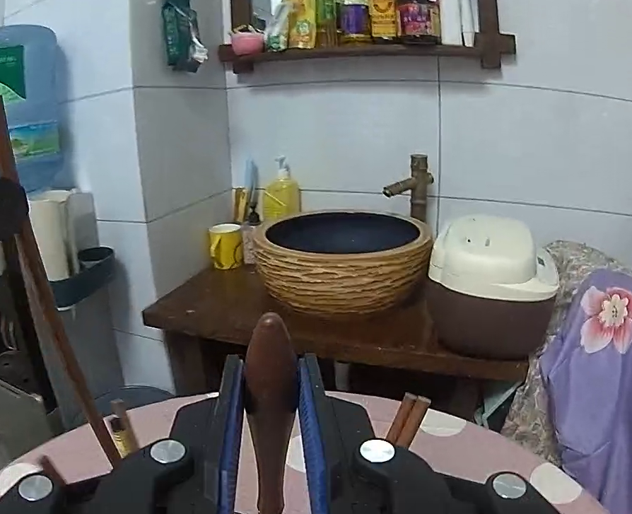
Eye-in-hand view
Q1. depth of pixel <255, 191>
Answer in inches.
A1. 47.5 in

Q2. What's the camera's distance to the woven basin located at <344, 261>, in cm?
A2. 76.5 cm

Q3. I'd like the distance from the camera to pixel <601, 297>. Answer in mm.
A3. 648 mm

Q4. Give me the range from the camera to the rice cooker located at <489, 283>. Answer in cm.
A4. 63.3 cm

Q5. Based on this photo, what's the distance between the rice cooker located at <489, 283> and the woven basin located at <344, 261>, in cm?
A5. 25.7 cm

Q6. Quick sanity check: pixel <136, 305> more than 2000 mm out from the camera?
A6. no

